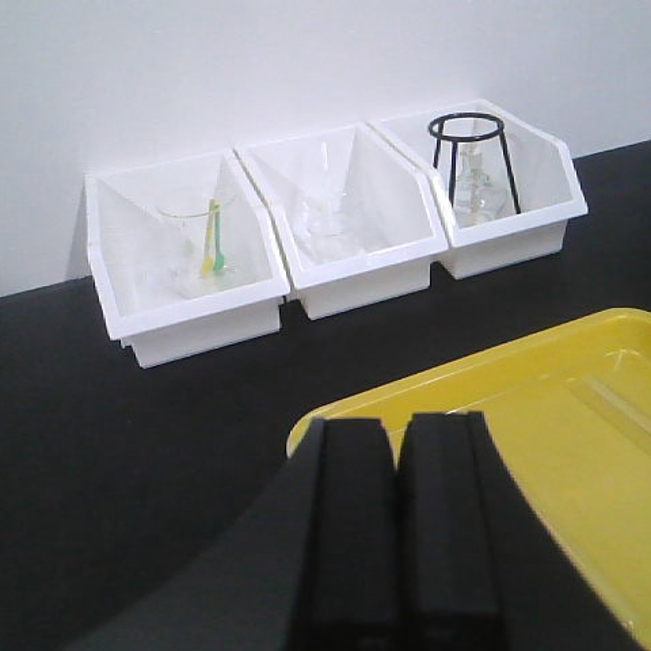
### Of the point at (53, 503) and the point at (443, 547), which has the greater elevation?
The point at (443, 547)

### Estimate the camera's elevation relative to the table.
0.37 m

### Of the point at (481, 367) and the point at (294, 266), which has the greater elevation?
The point at (294, 266)

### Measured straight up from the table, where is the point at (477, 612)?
0.31 m

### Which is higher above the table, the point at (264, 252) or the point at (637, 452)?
The point at (264, 252)

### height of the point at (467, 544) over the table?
0.30 m

